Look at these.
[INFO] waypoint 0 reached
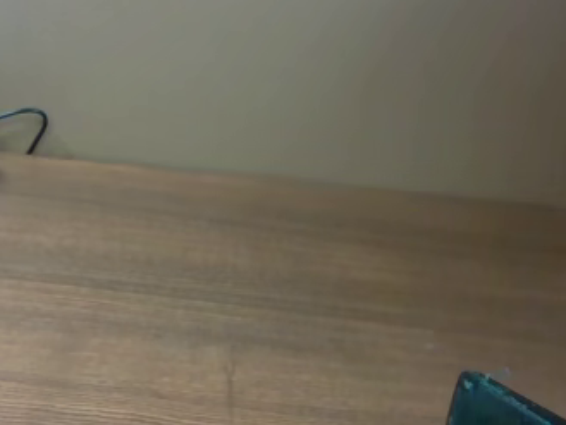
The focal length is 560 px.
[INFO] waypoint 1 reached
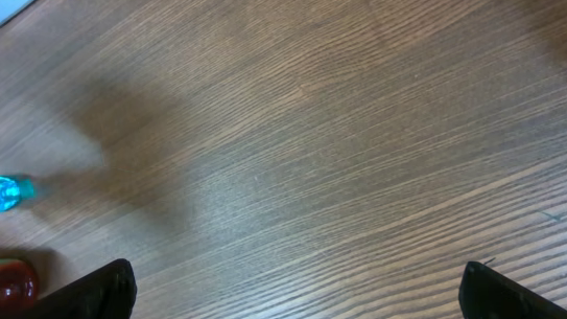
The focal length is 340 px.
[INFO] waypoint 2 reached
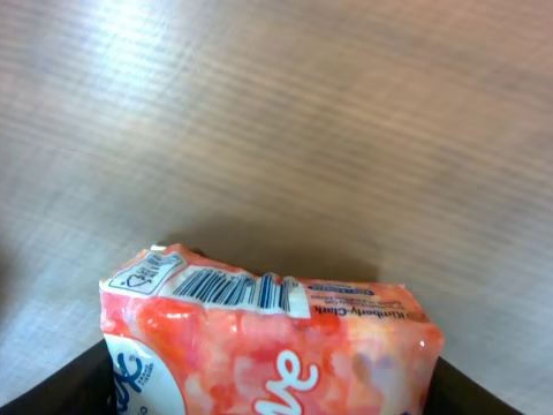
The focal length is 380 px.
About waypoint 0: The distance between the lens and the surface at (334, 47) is 59.9 cm.
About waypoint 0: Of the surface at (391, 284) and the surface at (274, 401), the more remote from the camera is the surface at (391, 284).
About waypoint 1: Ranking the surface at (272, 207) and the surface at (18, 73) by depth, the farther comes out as the surface at (18, 73).
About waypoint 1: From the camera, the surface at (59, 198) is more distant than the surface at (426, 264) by 10.2 cm.
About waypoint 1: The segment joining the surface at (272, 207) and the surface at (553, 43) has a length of 24.5 cm.
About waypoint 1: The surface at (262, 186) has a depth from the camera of 29.8 cm.
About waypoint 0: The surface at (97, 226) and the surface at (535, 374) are 36.1 cm apart.
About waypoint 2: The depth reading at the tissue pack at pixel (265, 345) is 6.7 cm.
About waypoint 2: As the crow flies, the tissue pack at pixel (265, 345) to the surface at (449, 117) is 6.9 cm.
